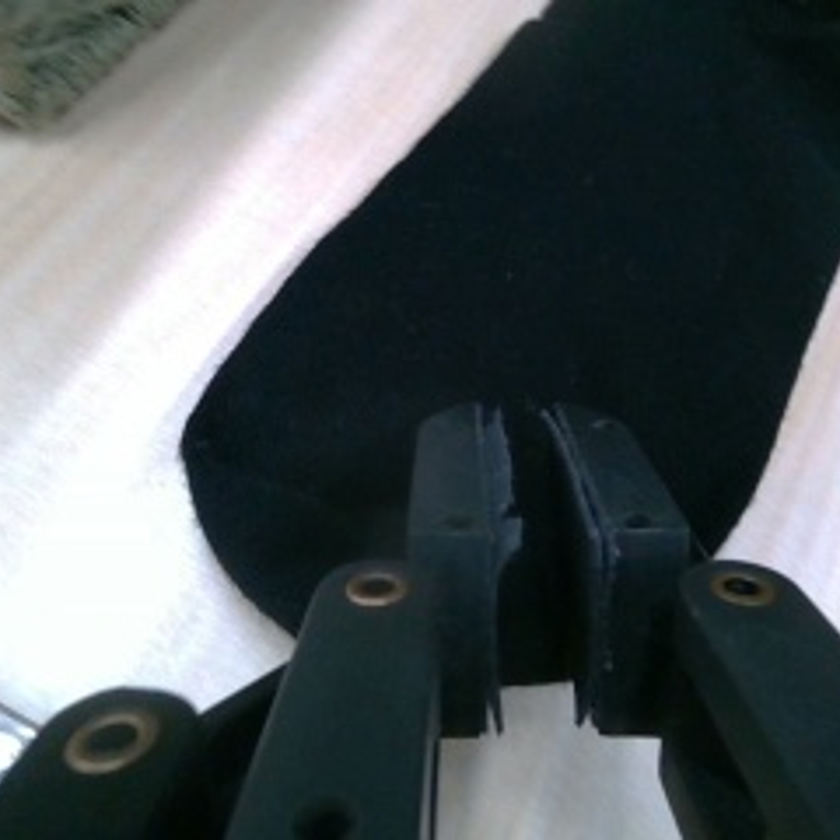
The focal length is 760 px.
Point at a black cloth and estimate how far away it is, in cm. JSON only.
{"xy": [586, 257], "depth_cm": 12.5}
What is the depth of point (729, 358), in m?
0.123
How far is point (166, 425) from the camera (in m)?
0.109
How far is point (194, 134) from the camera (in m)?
0.133
